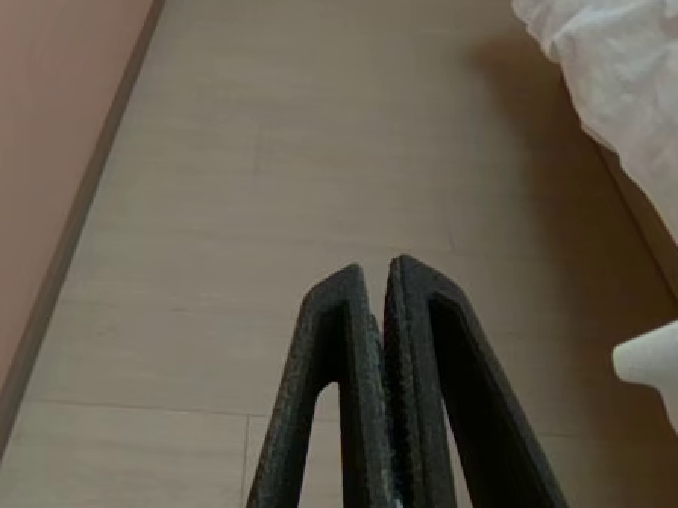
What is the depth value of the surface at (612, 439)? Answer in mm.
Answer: 1206 mm
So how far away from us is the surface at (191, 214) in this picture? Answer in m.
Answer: 1.540 m
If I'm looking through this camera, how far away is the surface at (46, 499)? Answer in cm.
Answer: 99.4 cm
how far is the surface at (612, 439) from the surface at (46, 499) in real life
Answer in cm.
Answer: 66.7 cm
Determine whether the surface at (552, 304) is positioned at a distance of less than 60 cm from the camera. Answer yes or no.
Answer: no
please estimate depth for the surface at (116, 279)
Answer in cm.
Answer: 136.3 cm
